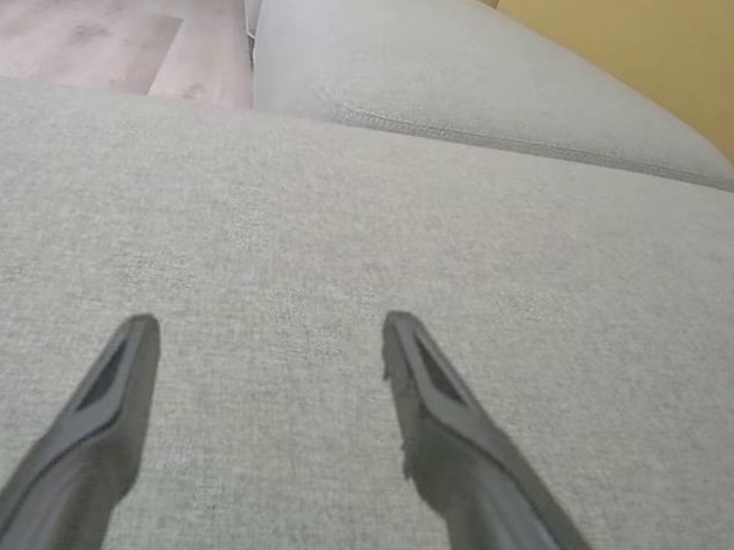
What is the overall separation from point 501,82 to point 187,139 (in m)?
0.505

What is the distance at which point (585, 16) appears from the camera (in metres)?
1.214

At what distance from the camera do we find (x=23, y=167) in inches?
10.13

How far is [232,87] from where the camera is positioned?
5.287ft

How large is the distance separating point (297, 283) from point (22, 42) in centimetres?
172.0

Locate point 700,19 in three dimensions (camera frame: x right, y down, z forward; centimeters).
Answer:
(48.9, -37.9, 92.9)

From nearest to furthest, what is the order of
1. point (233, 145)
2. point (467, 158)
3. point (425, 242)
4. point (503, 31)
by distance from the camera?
1. point (425, 242)
2. point (233, 145)
3. point (467, 158)
4. point (503, 31)

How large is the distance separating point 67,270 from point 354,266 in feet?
0.389

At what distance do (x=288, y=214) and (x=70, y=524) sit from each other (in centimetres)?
22.2

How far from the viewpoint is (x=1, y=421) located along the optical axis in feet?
0.492

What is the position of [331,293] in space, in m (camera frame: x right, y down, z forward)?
(-0.014, 0.007, 0.234)

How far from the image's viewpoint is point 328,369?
0.660 ft

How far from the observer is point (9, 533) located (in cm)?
5.6

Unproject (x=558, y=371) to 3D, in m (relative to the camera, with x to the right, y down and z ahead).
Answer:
(0.072, 0.037, 0.232)

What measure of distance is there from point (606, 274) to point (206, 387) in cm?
21.3

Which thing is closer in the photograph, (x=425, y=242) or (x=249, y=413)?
(x=249, y=413)

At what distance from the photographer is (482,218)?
1.062 feet

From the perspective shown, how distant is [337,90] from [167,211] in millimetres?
444

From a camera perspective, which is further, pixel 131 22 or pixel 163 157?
pixel 131 22

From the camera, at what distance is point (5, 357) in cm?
16.6

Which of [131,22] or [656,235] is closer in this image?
[656,235]

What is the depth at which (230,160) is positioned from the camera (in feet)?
1.030

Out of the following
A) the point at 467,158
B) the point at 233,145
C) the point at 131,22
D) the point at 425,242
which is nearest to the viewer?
the point at 425,242
